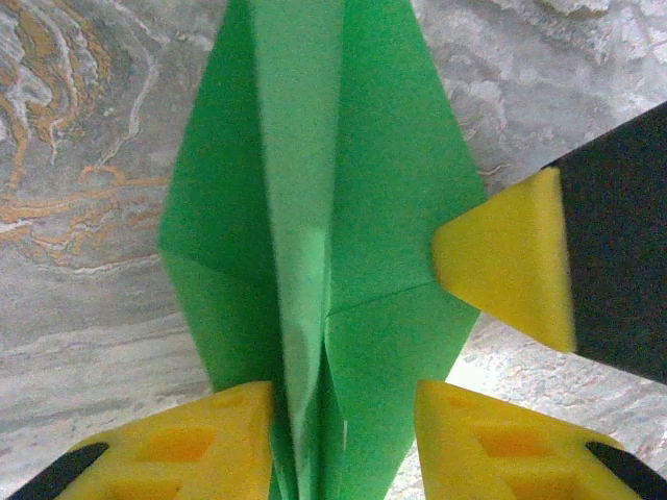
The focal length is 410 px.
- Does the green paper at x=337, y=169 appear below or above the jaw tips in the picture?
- above
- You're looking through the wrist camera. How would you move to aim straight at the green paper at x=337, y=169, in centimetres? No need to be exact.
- left: 0 centimetres, then up: 4 centimetres
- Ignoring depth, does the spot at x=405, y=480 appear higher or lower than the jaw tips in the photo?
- lower
